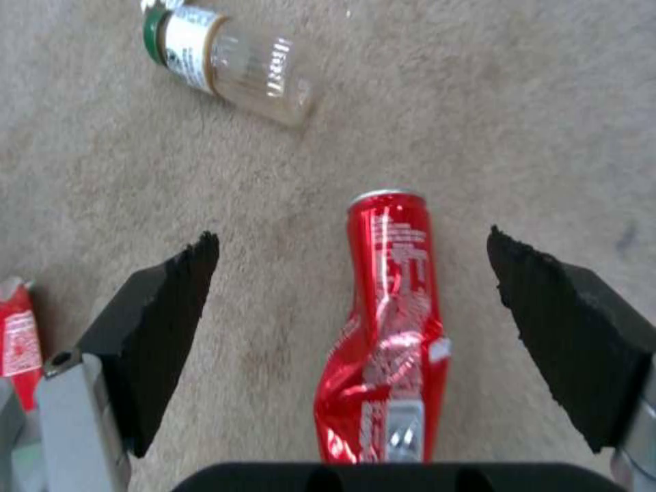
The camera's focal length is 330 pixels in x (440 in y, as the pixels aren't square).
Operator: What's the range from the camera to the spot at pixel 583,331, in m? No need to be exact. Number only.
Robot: 0.08
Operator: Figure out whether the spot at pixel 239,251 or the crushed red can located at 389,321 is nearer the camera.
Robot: crushed red can located at 389,321
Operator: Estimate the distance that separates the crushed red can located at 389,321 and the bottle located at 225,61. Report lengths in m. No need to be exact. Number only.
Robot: 0.21
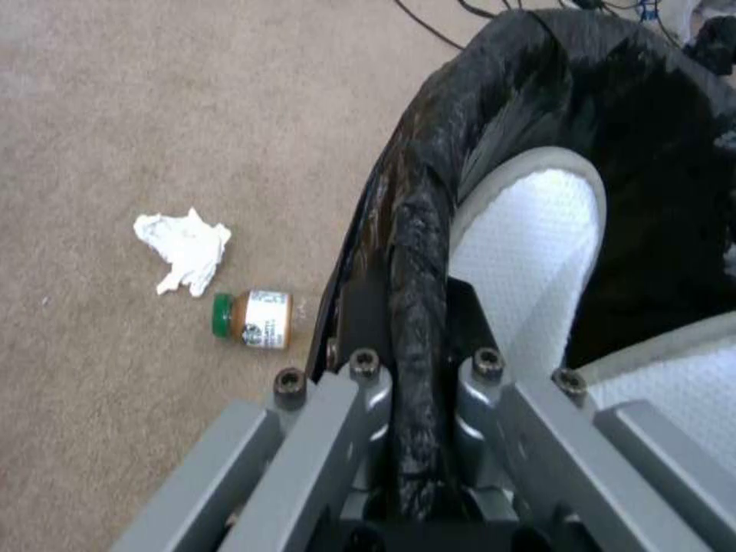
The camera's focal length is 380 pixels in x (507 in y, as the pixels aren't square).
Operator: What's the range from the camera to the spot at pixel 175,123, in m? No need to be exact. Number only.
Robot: 0.62
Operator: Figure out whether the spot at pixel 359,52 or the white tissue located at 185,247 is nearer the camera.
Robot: white tissue located at 185,247
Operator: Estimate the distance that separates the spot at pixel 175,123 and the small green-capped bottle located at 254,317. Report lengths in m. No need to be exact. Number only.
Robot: 0.34
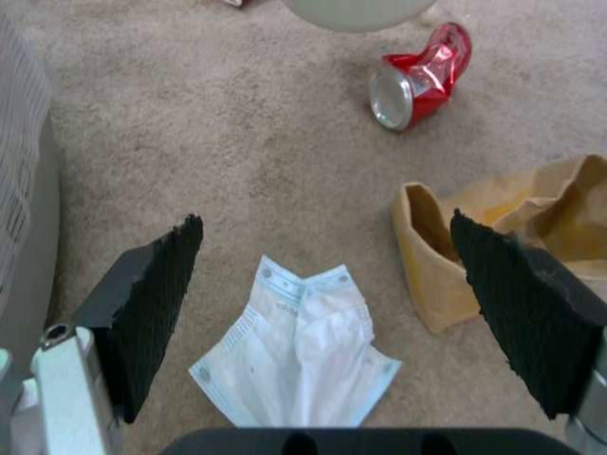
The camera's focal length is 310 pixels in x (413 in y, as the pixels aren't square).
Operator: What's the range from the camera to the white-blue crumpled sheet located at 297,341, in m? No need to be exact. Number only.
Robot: 0.20
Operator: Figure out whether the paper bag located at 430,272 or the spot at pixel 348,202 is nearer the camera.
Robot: paper bag located at 430,272
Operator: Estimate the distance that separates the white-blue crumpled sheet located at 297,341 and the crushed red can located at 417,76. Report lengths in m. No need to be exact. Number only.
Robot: 0.25
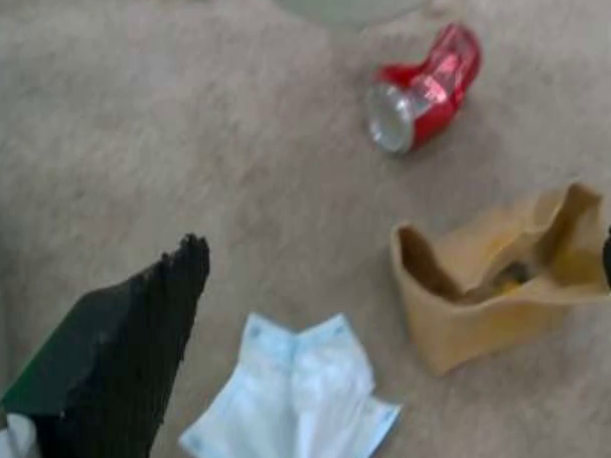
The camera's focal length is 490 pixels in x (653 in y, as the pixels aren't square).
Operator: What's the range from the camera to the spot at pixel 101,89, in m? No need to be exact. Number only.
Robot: 0.50
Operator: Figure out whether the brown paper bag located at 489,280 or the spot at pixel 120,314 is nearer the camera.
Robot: spot at pixel 120,314
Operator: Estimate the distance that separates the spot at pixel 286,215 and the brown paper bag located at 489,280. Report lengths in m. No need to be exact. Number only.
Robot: 0.18
